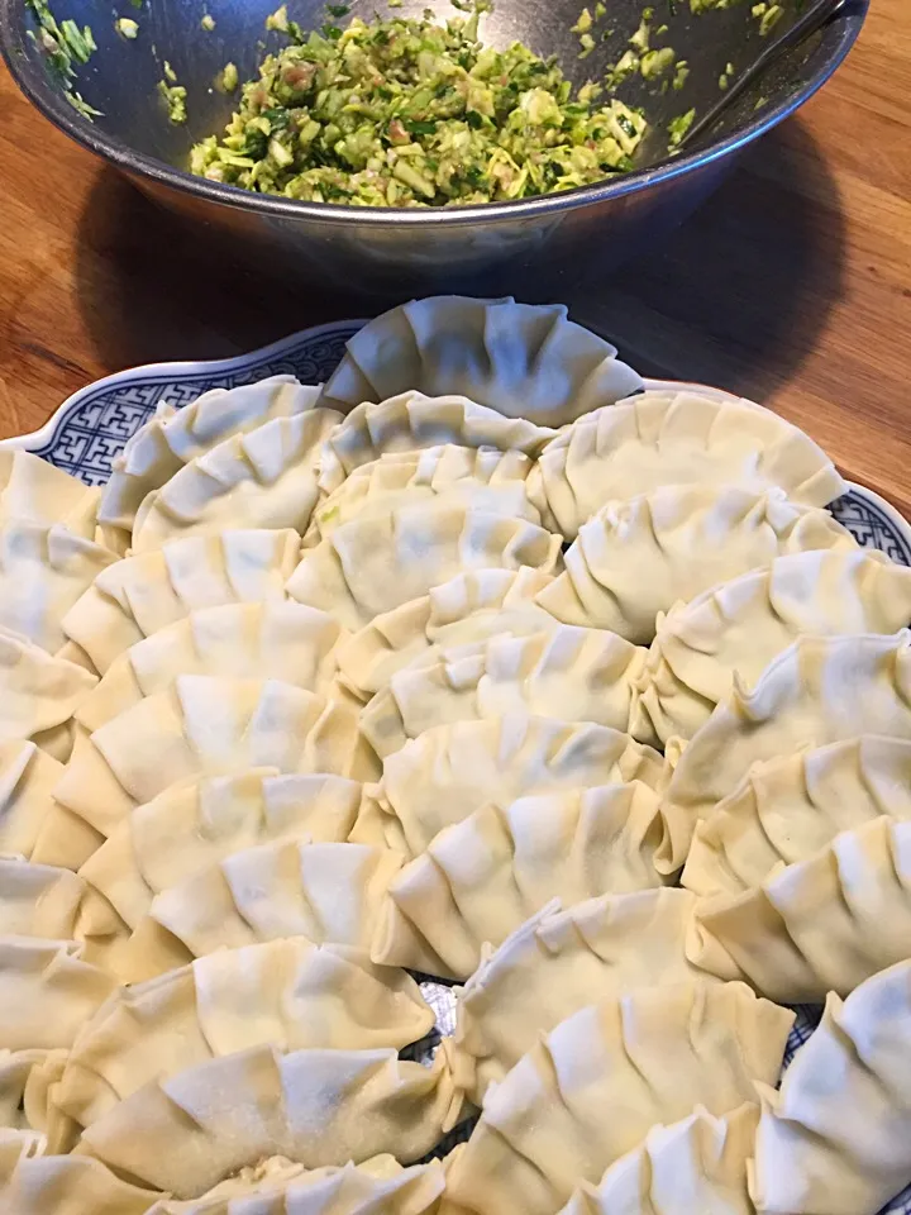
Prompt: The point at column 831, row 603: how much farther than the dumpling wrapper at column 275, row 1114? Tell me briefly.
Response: by 2.0 in

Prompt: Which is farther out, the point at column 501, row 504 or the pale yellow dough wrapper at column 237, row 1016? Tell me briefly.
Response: I think the point at column 501, row 504.

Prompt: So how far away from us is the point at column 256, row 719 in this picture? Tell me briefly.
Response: The depth is 14.8 in.

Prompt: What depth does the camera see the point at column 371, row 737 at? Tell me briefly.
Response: 14.8 in, roughly.

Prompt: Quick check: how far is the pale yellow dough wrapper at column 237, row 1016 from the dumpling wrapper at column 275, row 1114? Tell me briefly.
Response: ~0.9 in

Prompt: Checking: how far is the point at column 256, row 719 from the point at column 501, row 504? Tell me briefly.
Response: Estimated: 3.7 in.

